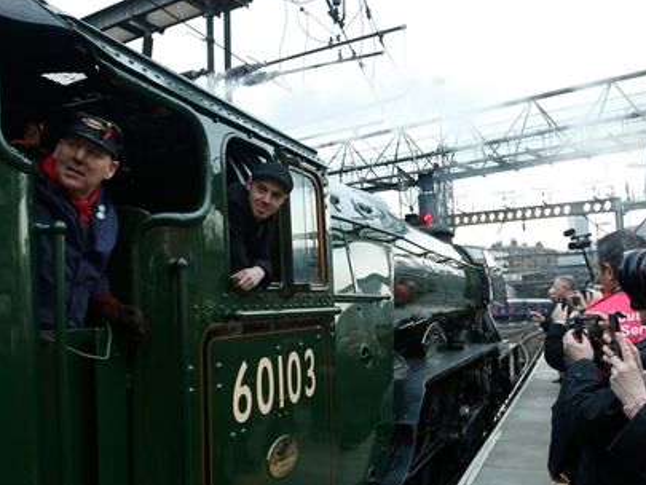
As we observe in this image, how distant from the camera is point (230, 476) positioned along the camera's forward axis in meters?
2.66

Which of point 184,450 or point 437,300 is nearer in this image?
point 184,450

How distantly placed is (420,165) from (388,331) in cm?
2228

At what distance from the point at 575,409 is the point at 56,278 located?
1.93 metres

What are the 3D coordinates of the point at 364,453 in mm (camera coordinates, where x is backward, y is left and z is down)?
(-4334, -253, 1362)

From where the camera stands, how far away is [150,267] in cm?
240

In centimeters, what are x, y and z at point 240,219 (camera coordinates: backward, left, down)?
(-304, 39, -11)

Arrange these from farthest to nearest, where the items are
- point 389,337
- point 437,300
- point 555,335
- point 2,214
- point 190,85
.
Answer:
1. point 437,300
2. point 389,337
3. point 555,335
4. point 190,85
5. point 2,214

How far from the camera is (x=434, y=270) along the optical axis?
8838 mm

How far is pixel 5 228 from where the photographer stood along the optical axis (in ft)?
5.25

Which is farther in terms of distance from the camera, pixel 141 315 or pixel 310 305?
pixel 310 305

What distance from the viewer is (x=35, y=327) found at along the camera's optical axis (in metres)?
1.70

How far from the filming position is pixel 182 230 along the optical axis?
98.1 inches

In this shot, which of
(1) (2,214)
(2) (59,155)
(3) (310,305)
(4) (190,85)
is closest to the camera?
(1) (2,214)

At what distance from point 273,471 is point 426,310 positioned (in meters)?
5.42

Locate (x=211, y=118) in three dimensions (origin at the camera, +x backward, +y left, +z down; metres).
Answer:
(-2.80, 0.48, -0.53)

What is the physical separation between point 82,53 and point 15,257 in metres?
0.92

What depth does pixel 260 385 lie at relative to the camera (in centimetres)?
291

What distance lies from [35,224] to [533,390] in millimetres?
11675

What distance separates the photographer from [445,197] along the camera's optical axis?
2697cm

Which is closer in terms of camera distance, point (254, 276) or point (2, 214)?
point (2, 214)

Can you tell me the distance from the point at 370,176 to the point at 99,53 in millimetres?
25809

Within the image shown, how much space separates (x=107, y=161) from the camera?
7.14 ft
